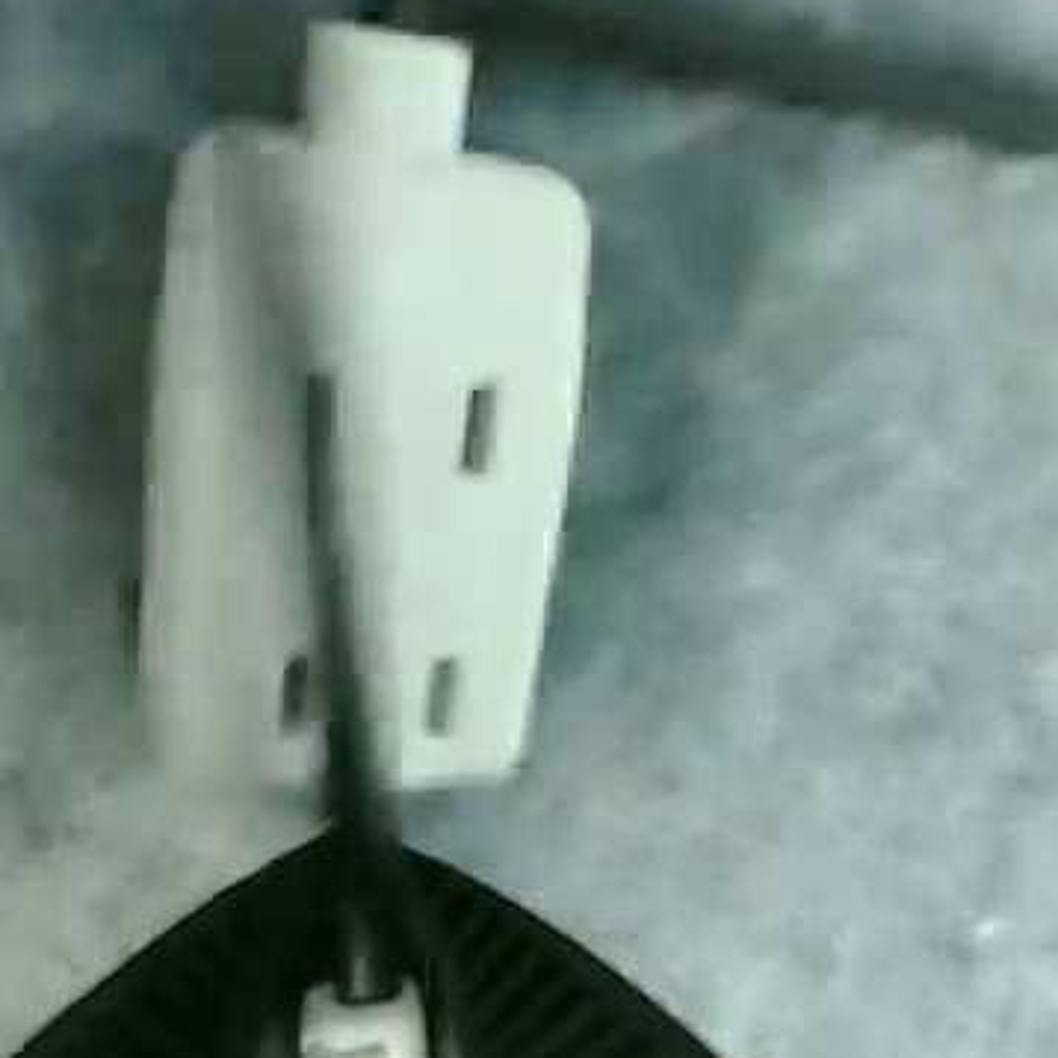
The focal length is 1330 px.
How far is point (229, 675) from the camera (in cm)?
10.0
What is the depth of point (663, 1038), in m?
0.099
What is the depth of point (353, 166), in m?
0.091
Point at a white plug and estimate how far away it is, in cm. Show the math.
Pixel: (394, 264)
Endpoints: (156, 391), (574, 425)
Apparent span = sqrt((574 - 156)^2 + (425 - 391)^2) = 419 px
Actual span ≈ 3.1 cm
Depth = focal length * actual span / apparent span = 1330 * 3.1 / 419 = 9.8 cm
